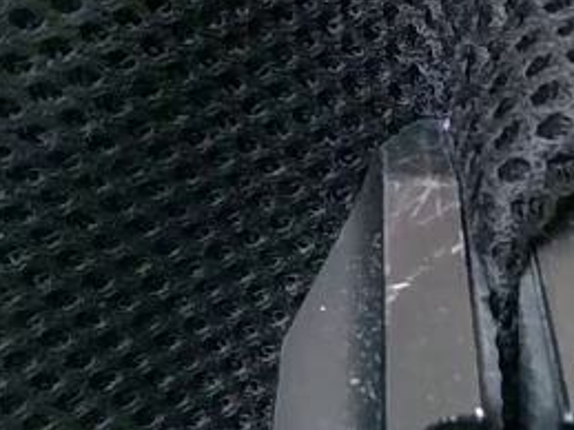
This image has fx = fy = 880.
Query: i need the depth for the spot at x=160, y=422
Measure in centimetres. Format: JSON
Result: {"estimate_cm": 10.7}
Query: What's the as-the-crow-flies distance from the spot at x=67, y=428 to the spot at x=393, y=94 (centimetres)? Format: JSON
Result: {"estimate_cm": 5.2}
Query: Does the gap between the lens and the spot at x=189, y=417 exceed 7 cm? Format: JSON
Result: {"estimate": true}
Query: Please tell me the depth of the spot at x=165, y=16 as seen from the camera. Measure in centimetres. Format: JSON
Result: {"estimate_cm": 9.6}
Query: What depth would a depth sensor at the camera report for the spot at x=67, y=428 (centimetres)? Format: JSON
Result: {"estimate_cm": 10.2}
Query: How far back from the lens is the spot at x=393, y=94 (centimetres)? Format: JSON
Result: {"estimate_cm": 10.2}
Query: How far apart, point to point, are the spot at x=160, y=422 and the spot at x=165, y=16 (centimetres)? Format: JSON
Result: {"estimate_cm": 4.7}
Query: Say how far the spot at x=189, y=417 is from the spot at x=94, y=229. Measure in centimetres. Format: JSON
Result: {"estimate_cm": 2.7}
